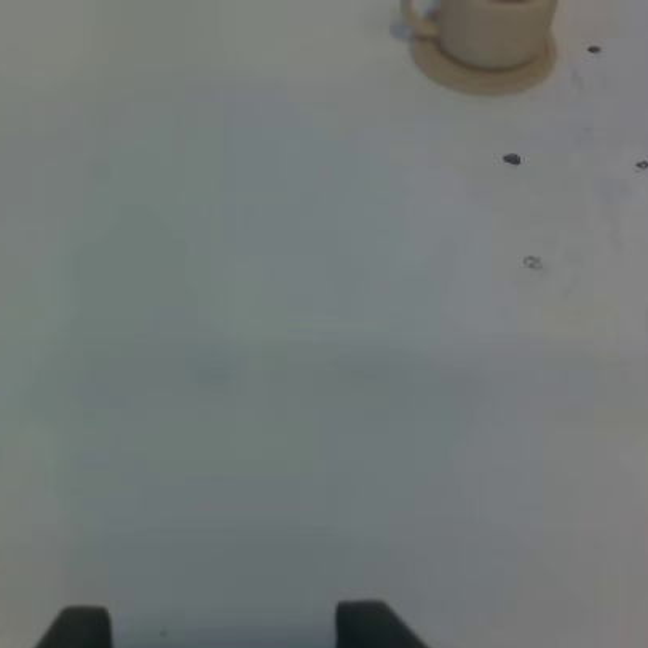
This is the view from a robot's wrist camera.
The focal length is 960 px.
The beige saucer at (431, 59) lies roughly 44.0 centimetres from the fingertips.
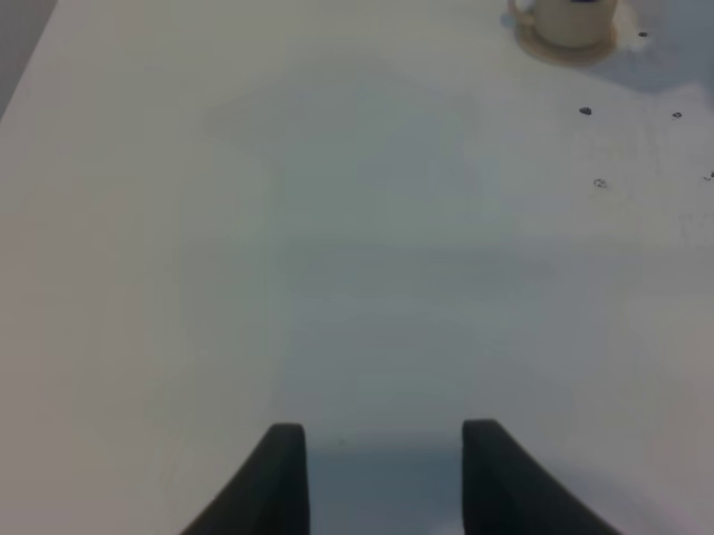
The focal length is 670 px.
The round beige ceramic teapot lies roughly 42.7 centimetres from the fingertips.
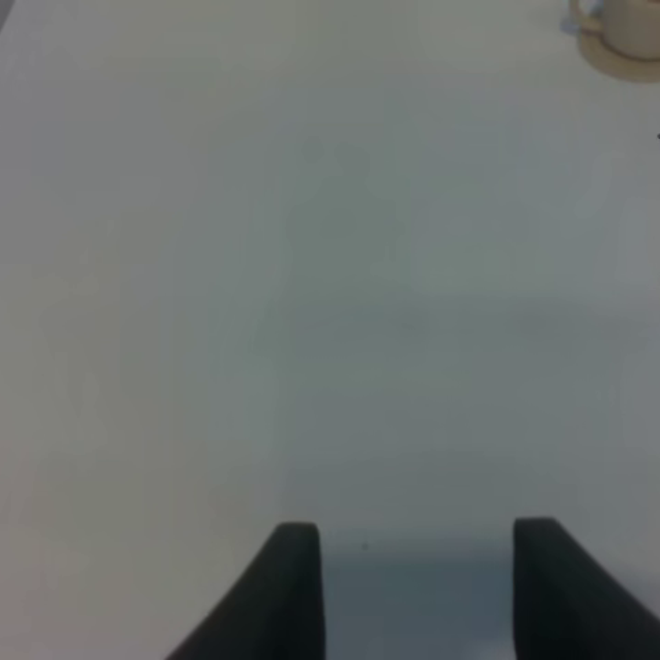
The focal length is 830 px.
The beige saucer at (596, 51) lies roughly 44.0 centimetres from the fingertips.
